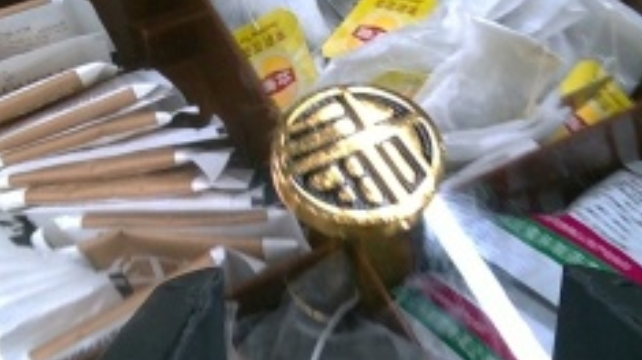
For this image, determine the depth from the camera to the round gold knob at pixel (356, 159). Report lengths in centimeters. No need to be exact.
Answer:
I'd estimate 11 cm.
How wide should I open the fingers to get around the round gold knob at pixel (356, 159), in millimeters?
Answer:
About 31 mm across.
